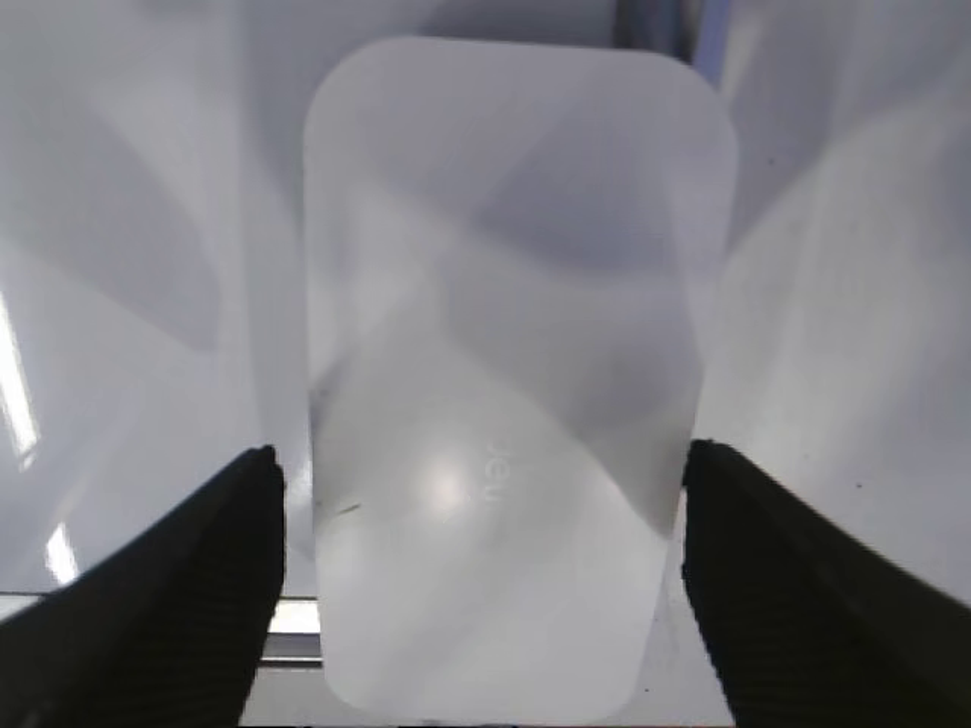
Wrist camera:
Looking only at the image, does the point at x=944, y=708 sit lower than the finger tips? Yes.
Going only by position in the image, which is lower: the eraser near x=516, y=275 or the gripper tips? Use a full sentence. The gripper tips are lower in the image.
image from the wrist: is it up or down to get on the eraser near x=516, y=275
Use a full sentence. Judging by the wrist camera, the tool tip reaches alignment with the eraser by moving up.
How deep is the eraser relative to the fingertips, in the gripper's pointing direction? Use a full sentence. The gripper's remaining advance to be level with the eraser is 6 millimetres.
